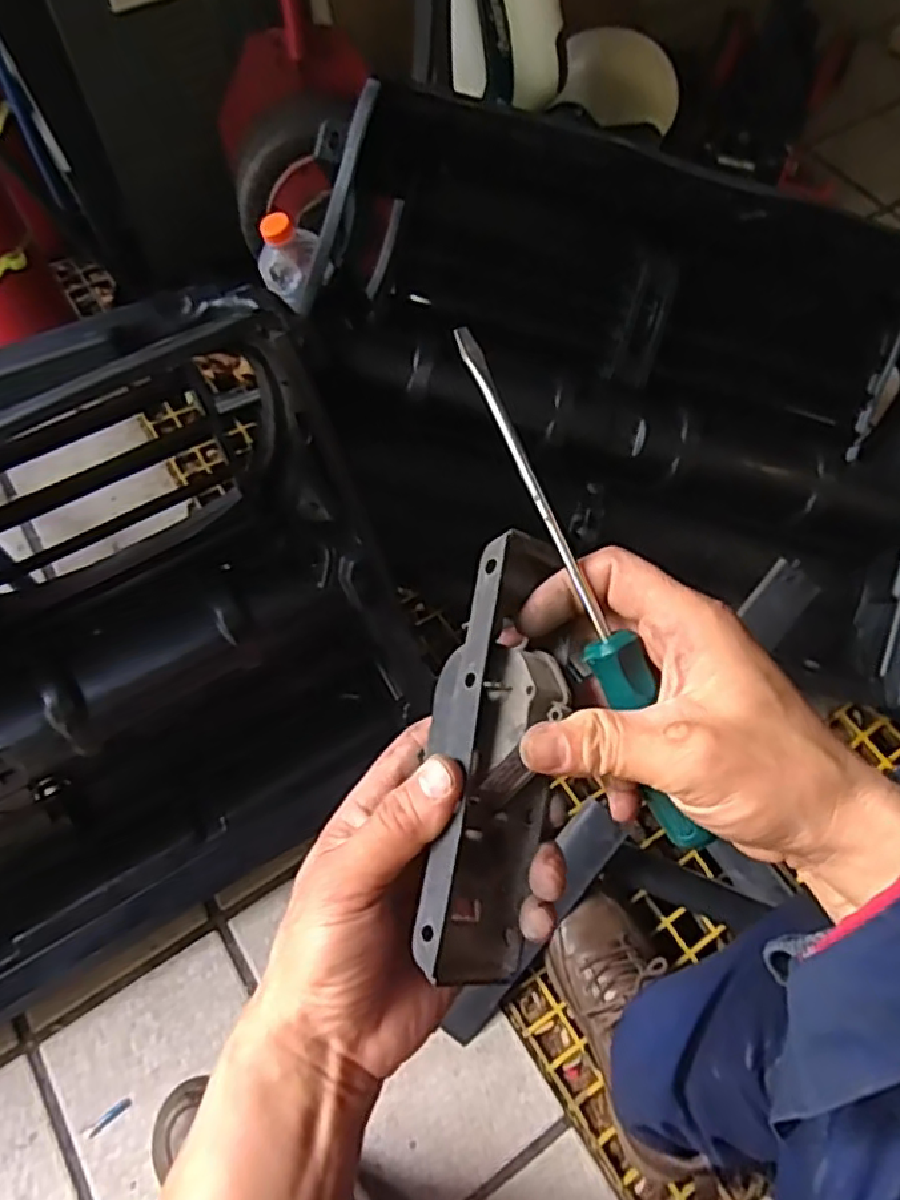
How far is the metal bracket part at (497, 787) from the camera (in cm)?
31.7
